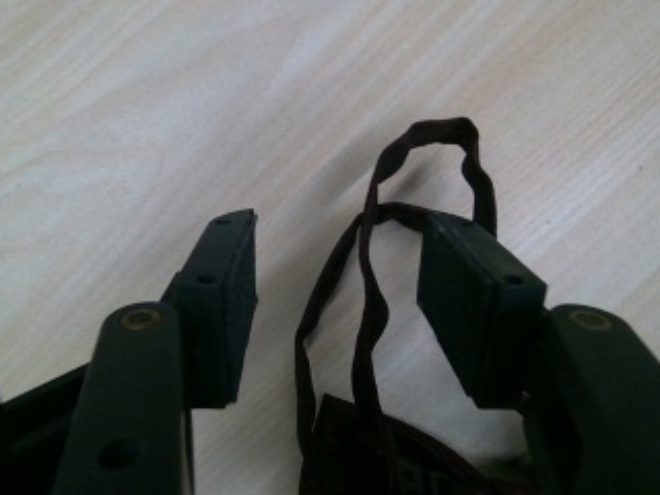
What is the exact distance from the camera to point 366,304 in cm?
13.4

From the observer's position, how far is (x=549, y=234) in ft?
0.47

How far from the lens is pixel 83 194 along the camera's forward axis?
5.12 inches

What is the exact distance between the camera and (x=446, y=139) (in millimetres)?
135

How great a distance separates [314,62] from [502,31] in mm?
60

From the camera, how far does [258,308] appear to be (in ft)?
0.44

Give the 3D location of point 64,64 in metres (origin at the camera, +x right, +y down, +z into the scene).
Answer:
(-0.080, -0.055, 0.131)

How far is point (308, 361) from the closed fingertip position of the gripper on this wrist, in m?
0.04

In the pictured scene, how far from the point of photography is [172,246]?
13.2cm

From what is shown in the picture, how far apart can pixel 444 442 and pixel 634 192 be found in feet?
0.32

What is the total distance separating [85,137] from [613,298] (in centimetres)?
17.0

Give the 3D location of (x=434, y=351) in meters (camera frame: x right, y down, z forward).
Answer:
(0.032, 0.032, 0.138)

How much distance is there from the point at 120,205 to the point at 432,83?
102 millimetres

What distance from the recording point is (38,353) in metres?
0.13

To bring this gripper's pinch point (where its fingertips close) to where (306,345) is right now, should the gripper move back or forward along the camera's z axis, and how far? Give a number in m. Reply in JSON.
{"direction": "forward", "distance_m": 0.023}

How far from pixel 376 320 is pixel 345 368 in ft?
0.06

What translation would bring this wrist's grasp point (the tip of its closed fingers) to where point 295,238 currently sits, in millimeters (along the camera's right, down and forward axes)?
(-15, -5, 23)

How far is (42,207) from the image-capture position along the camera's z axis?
12.9cm

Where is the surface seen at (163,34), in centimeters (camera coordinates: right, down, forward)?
(-5.1, -6.5, 13.3)

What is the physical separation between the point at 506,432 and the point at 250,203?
0.10m

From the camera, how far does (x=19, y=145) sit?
0.13 meters

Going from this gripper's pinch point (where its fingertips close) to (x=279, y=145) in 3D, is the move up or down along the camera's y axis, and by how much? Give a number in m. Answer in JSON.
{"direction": "up", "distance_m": 0.033}
